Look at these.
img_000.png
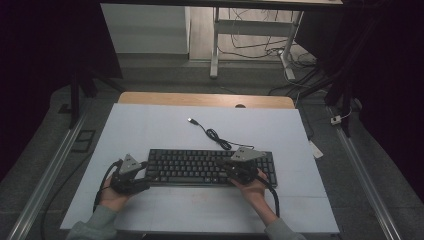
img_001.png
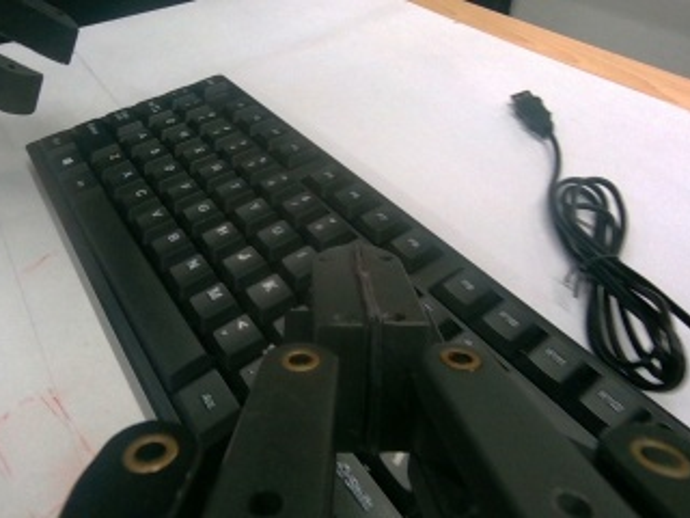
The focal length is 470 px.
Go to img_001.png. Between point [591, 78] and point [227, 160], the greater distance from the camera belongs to point [591, 78].
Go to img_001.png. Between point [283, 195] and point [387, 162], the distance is eight centimetres.
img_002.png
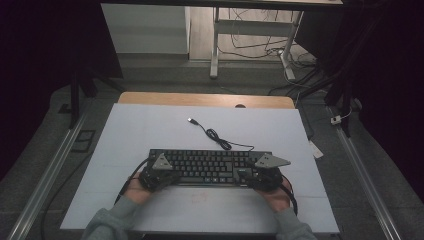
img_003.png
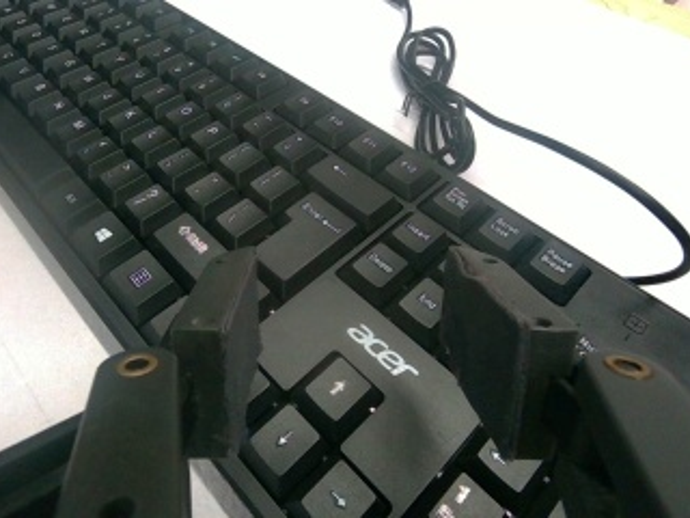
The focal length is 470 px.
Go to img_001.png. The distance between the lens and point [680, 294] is twenty-one centimetres.
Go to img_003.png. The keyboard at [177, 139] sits nineteen centimetres from the camera.
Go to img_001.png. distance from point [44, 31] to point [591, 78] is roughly thirty-five centimetres
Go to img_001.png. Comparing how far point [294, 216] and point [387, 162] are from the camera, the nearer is point [294, 216].
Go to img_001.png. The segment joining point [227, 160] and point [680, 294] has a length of twenty-one centimetres.
